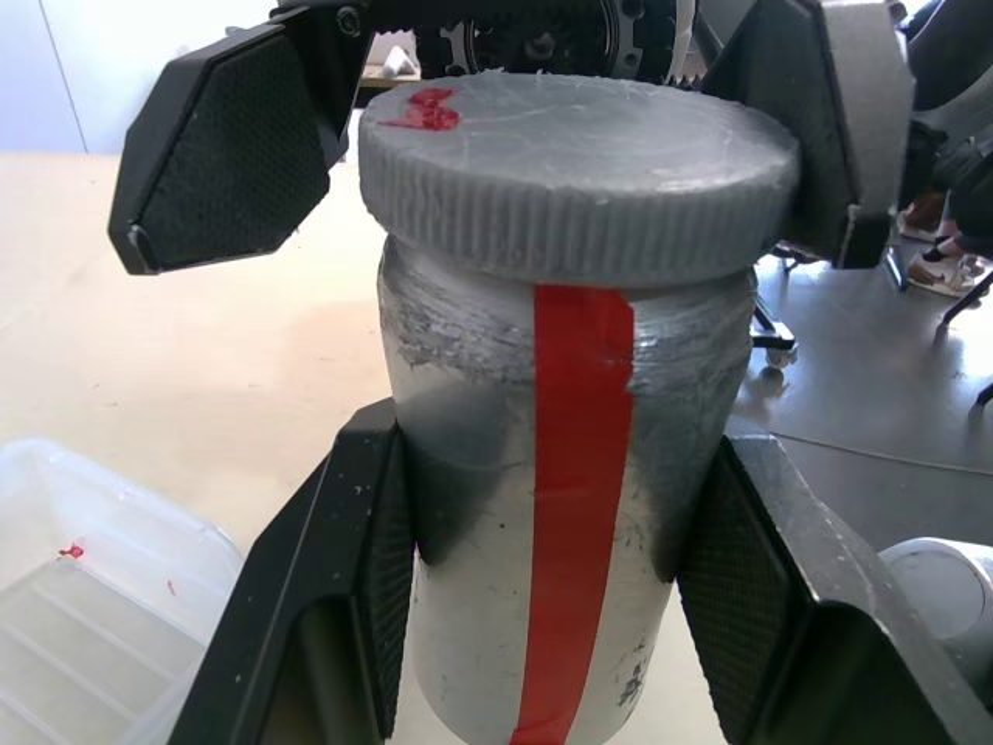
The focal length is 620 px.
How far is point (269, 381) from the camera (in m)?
0.301
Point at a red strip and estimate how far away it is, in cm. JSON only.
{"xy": [584, 326], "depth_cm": 5.8}
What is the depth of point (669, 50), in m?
0.118
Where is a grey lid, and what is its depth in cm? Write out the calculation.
Position in the image: (685, 163)
Edges: (361, 167), (793, 193)
Apparent size = sqrt((793 - 361)**2 + (193 - 167)**2) = 433 px
Actual size ~ 4.3 cm
Depth = focal length * actual size / apparent size = 620 * 4.3 / 433 = 6.2 cm
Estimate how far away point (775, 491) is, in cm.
6.6
